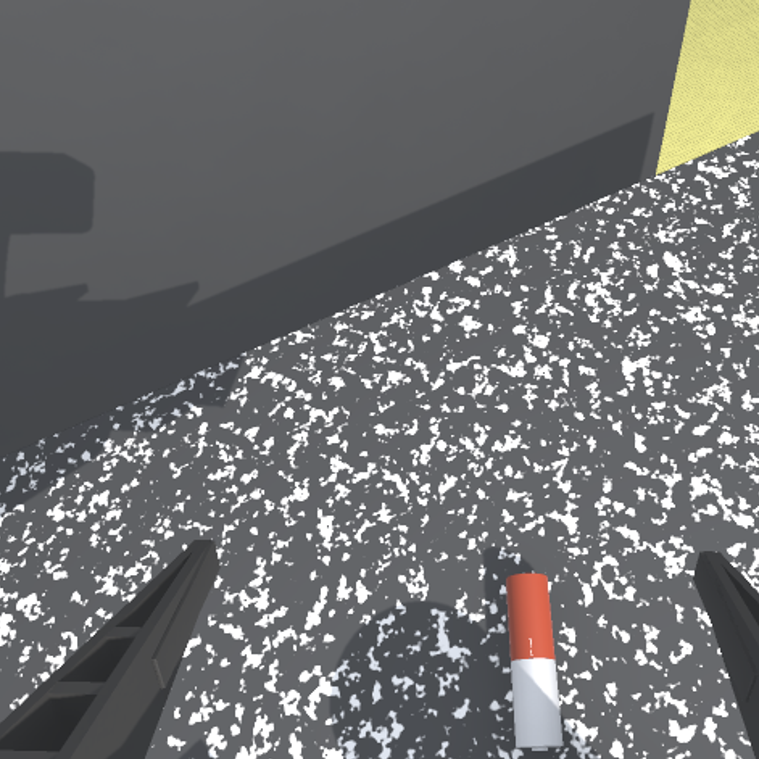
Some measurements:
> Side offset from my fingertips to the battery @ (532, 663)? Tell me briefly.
2.9 cm right, more or less.
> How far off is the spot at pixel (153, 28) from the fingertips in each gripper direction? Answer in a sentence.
20.0 cm left, 7.3 cm up and 39.5 cm forward to get there.
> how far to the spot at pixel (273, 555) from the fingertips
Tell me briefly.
About 23.3 cm.
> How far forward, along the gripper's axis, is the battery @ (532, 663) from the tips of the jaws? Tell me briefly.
9.6 cm.
